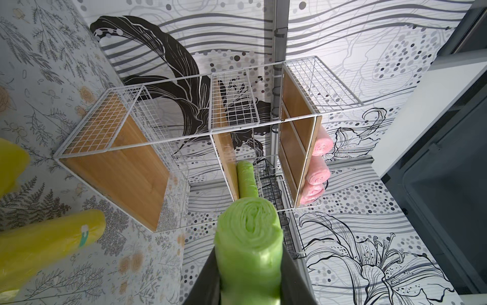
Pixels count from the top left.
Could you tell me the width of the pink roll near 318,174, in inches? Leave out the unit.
1.9
